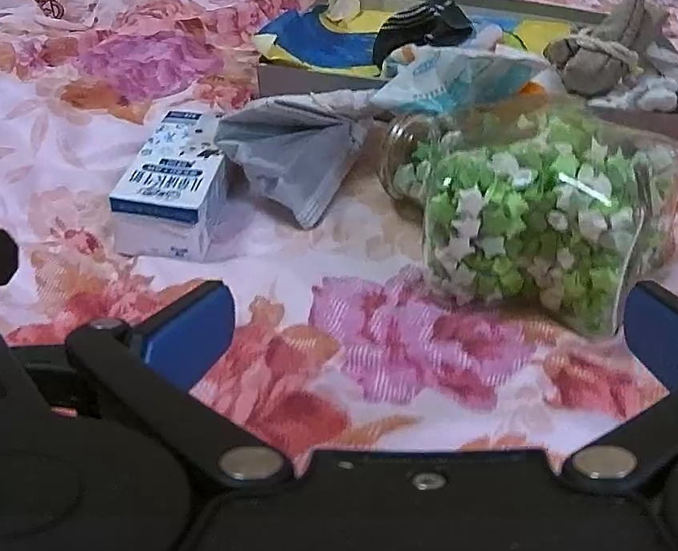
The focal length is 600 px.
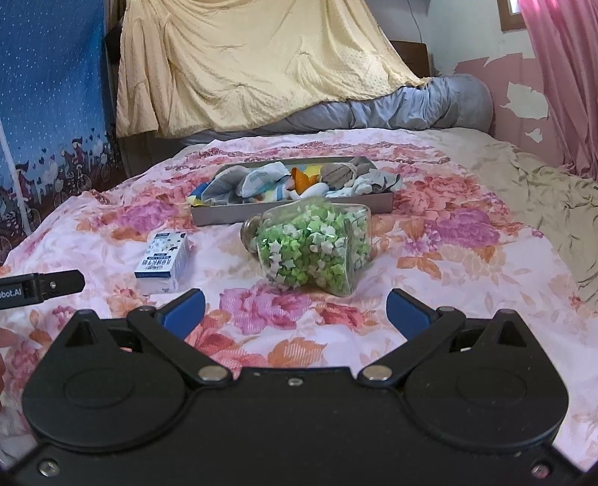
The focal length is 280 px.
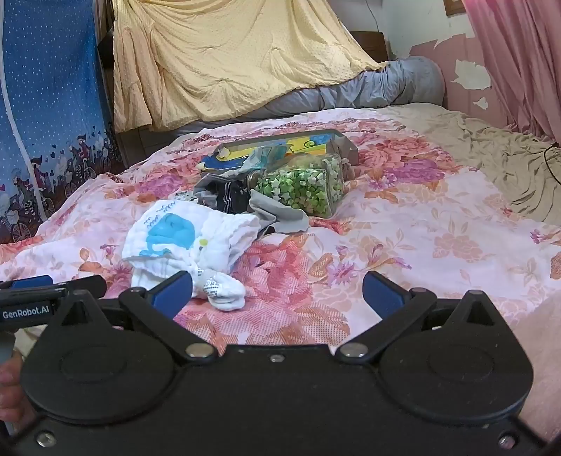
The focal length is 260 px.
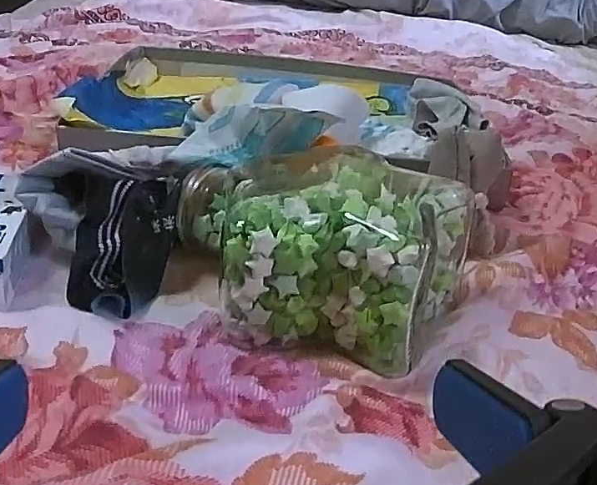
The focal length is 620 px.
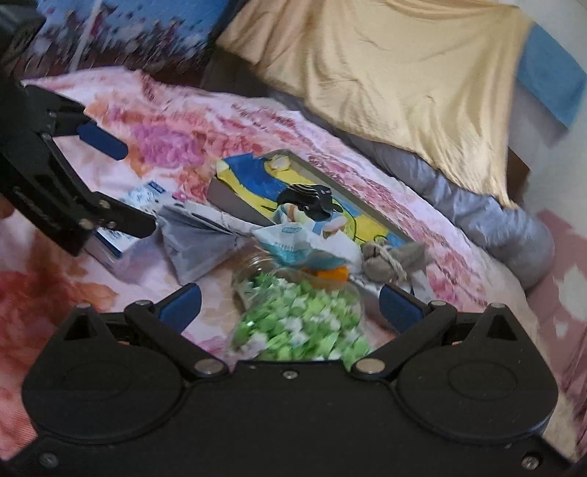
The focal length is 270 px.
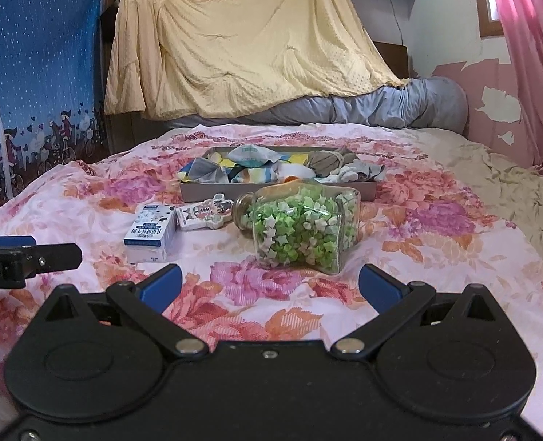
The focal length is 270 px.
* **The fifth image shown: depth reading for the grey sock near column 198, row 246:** 249 mm
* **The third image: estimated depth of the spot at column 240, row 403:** 44 mm
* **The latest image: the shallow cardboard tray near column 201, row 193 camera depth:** 459 mm
